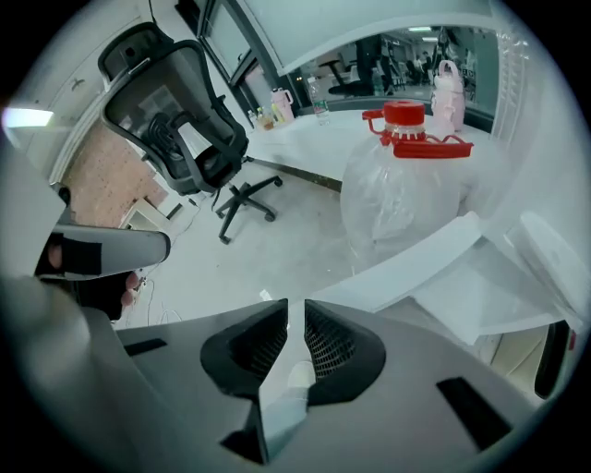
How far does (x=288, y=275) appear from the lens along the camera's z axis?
0.62 meters

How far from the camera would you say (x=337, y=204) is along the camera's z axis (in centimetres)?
74.7

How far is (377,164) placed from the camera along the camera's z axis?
7.09 inches

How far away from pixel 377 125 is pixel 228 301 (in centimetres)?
89.3

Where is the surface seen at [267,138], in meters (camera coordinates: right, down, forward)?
(-0.234, -0.799, 1.015)

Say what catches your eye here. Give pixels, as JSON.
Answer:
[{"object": "cabinet door", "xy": [434, 256]}]

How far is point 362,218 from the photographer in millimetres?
229

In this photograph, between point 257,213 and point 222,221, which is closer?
point 257,213

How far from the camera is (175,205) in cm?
227.3

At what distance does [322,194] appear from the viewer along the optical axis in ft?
2.77

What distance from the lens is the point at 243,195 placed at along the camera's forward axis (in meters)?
0.94

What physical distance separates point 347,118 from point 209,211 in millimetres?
1569

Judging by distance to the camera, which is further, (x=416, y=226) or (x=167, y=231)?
(x=167, y=231)

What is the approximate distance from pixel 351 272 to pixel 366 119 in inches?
19.35

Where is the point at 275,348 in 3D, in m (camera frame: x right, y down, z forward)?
(-0.015, 0.085, 0.085)

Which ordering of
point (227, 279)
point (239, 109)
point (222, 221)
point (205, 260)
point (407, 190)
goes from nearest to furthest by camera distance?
point (407, 190) < point (227, 279) < point (205, 260) < point (222, 221) < point (239, 109)

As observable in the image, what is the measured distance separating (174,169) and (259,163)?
1.27 m

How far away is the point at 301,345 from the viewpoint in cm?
42.9
